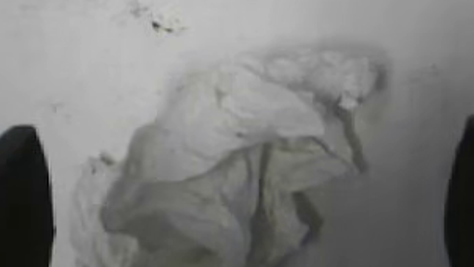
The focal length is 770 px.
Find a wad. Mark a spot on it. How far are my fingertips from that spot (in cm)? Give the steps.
Where the fingertips would meet: pixel (253, 186), depth ≈ 12.1 cm
Wad: pixel (218, 187), depth ≈ 16.3 cm
Forward = object depth − fingertip depth = 16.3 − 12.1 = 4.2 cm
Right of the fingertips ≈ -0.8 cm
Down from the fingertips ≈ 0.9 cm
Distance = √(forward² + right² + down²) = √(4.2² + (-0.8)² + 0.9²) = 4.4 cm
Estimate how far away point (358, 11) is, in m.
0.18
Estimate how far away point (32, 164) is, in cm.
11.0
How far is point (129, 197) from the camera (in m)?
0.16
